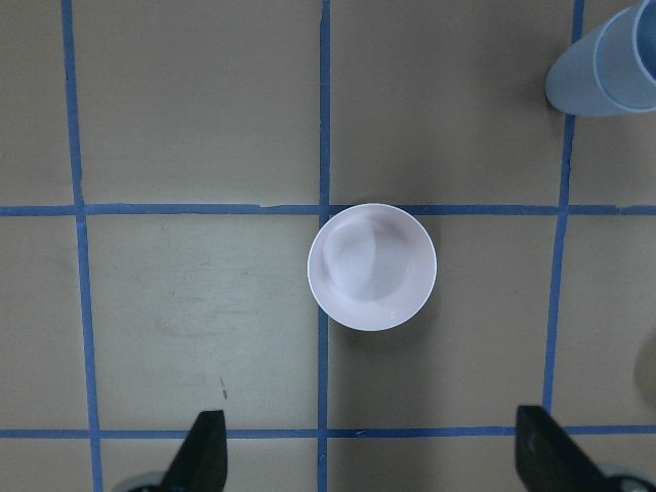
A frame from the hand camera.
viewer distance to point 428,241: 16.9 inches
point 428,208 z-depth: 18.5 inches
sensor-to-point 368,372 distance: 19.5 inches
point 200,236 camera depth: 18.5 inches
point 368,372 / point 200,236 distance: 8.7 inches
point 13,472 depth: 19.7 inches
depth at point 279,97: 17.8 inches
